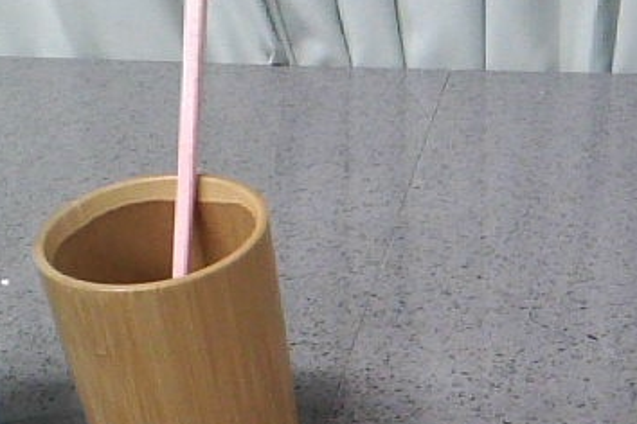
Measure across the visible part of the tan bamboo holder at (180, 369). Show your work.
Real span ≈ 7.7 cm
Opposite edges: (74, 380), (287, 347)
Span in the image = √((287 − 74)² + (380 − 347)²) = 216 px
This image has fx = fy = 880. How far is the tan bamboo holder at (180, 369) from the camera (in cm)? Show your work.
Depth = focal length × real span / span in the image = 880 × 7.7 / 216 = 31.4 cm
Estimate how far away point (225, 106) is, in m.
0.726
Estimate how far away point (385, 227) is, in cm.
56.1
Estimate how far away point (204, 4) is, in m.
0.345
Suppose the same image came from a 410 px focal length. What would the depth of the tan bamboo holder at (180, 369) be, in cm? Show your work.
Depth = focal length × real span / span in the image = 410 × 7.7 / 216 = 14.6 cm
